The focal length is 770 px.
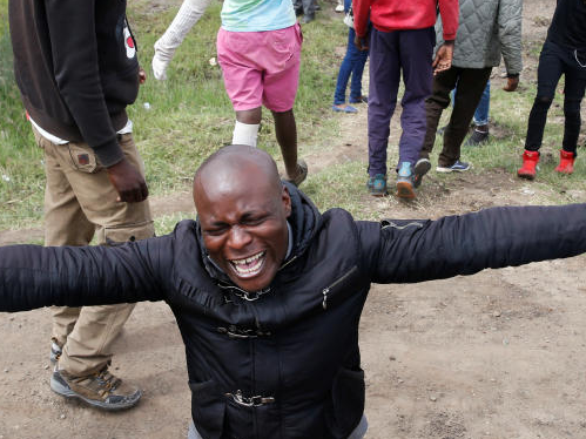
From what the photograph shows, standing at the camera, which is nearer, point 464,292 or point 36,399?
point 36,399

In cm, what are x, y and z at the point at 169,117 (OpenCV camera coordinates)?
(-108, -89, 673)

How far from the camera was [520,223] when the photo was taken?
2.11 metres

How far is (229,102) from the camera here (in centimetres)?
728

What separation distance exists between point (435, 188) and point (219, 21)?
4.73m

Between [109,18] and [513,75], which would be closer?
[109,18]

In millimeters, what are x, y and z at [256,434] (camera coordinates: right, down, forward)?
(-107, 630, 2281)

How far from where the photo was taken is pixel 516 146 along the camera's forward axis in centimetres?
687

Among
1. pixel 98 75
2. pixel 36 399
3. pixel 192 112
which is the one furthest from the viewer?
pixel 192 112

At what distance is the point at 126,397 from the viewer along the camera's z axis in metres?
3.45

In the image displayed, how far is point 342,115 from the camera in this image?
7.56 meters

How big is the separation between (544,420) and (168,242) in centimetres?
205

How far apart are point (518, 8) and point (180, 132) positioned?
9.39 feet

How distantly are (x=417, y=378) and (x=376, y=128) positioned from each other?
2.26 metres

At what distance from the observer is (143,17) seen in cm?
962

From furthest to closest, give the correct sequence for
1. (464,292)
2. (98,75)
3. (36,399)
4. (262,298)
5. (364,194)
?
(364,194) → (464,292) → (36,399) → (98,75) → (262,298)

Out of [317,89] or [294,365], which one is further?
[317,89]

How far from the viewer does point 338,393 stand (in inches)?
89.7

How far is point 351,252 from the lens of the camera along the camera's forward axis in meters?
2.14

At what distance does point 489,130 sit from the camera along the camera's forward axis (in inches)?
287

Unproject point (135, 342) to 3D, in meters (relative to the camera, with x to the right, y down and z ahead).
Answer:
(-0.80, 0.63, 3.97)

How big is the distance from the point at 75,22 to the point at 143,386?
1718 millimetres

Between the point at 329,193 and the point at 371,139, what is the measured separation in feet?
1.66
